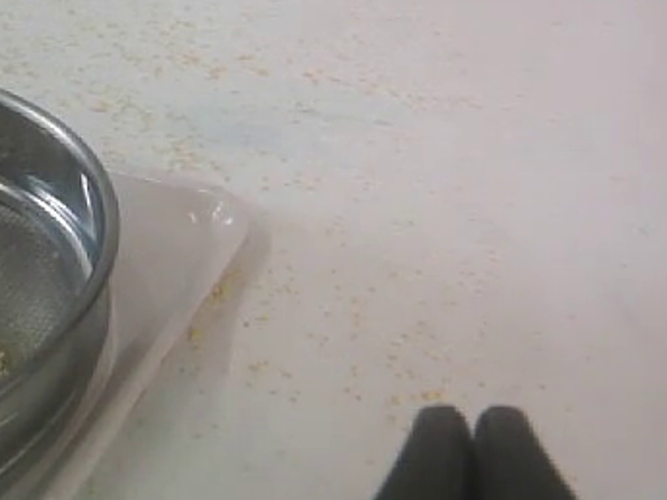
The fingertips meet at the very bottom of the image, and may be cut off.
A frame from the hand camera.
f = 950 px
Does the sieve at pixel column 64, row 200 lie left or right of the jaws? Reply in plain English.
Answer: Left, no doubt.
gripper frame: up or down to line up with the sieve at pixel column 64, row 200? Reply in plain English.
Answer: Go down.
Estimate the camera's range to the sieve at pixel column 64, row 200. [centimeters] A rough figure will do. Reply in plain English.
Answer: Close to 37 cm.
